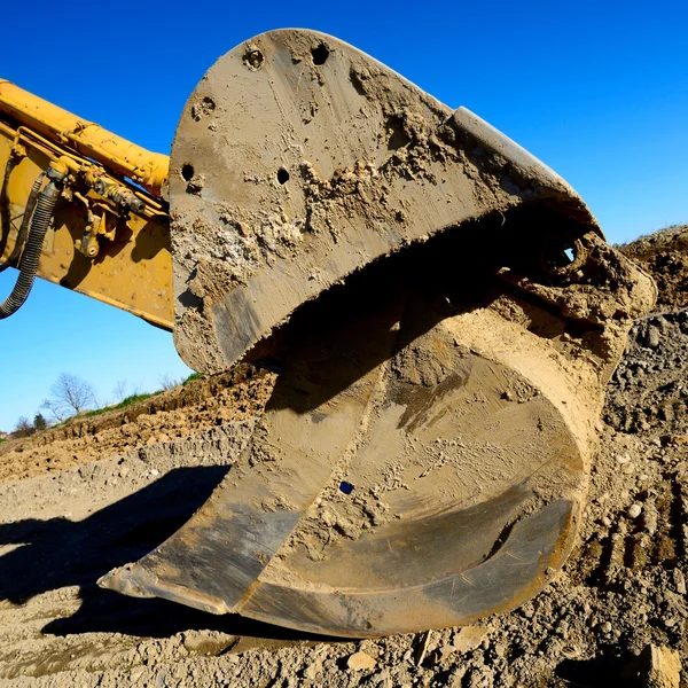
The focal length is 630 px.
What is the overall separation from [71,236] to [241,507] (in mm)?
1607

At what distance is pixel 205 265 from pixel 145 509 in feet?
15.2

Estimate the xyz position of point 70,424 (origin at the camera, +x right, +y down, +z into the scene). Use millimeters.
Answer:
(-5351, 1582, 12320)

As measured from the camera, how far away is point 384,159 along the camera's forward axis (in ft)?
6.74

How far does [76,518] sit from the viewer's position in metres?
6.71

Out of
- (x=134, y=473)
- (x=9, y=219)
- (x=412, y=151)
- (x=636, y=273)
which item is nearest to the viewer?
(x=412, y=151)

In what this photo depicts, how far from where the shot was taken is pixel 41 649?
3.44 meters

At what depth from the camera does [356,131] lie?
6.81 feet

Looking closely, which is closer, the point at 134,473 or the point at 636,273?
the point at 636,273

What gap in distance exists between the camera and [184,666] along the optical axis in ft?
8.90

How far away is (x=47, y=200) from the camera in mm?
3035

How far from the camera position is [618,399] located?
4246 mm

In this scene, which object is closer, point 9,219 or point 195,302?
point 195,302

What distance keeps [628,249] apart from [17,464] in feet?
31.3

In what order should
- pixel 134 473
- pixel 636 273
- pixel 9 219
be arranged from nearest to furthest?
pixel 636 273 → pixel 9 219 → pixel 134 473

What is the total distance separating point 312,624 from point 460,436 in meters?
1.01

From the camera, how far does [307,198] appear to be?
85.4 inches

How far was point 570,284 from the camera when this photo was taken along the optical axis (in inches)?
95.9

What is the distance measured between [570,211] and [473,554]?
1.32 metres

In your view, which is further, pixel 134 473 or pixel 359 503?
pixel 134 473

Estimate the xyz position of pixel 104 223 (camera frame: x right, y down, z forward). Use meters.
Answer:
(-1.14, -0.58, 3.01)

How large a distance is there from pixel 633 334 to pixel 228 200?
4106 mm

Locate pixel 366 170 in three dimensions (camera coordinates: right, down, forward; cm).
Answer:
(7, -57, 208)
